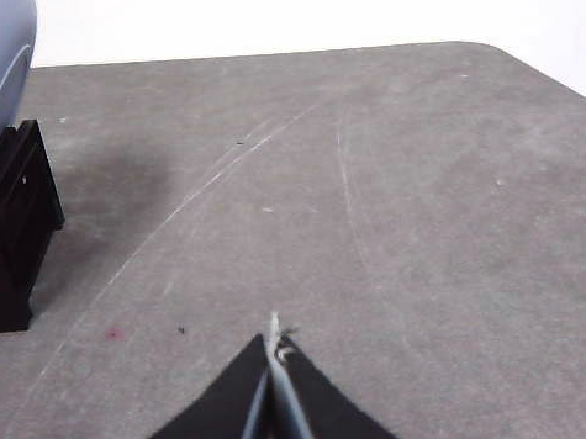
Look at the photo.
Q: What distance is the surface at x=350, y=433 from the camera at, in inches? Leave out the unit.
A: 3.3
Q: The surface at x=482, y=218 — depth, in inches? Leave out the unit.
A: 15.6
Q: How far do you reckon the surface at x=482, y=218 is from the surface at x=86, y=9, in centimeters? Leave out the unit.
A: 54.5
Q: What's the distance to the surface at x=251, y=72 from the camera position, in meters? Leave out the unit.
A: 0.686
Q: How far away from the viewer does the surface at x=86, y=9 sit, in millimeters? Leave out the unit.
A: 684
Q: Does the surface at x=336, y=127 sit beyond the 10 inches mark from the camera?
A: yes
